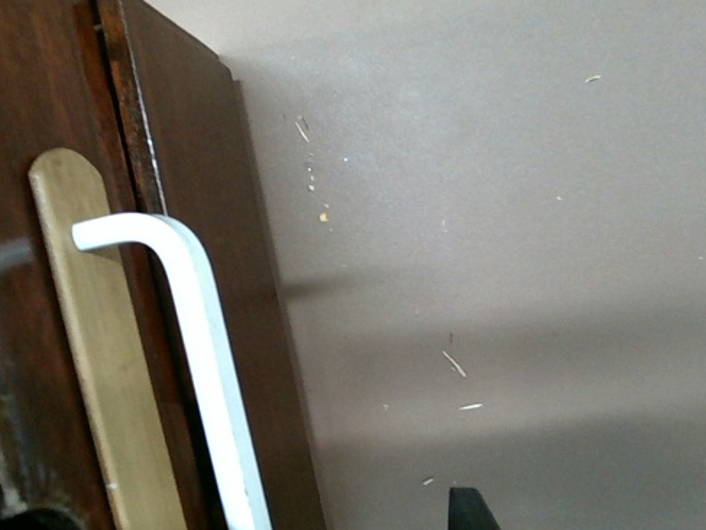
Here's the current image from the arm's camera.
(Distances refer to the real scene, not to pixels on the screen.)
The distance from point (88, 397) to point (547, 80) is 238 millimetres.
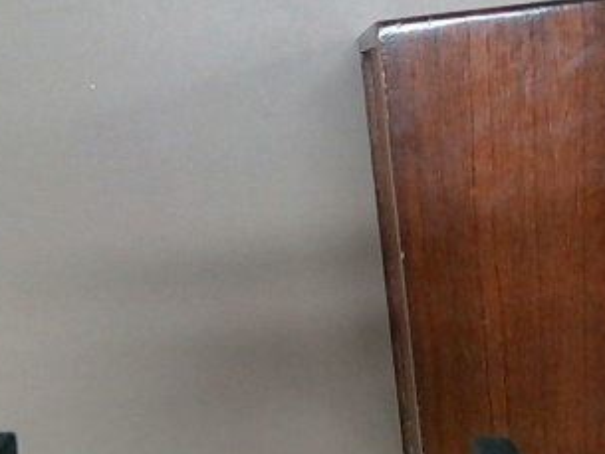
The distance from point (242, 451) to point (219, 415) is 35 millimetres.
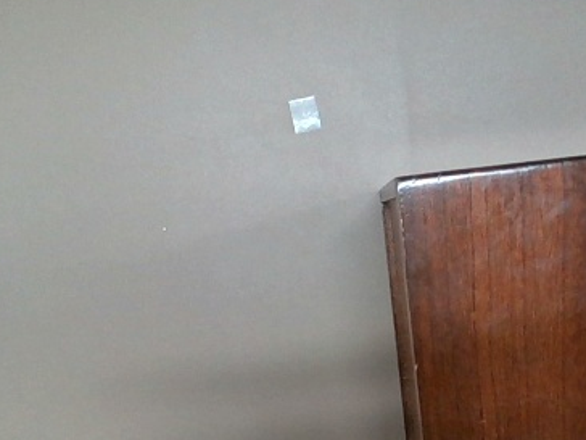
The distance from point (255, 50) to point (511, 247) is 318 millimetres.
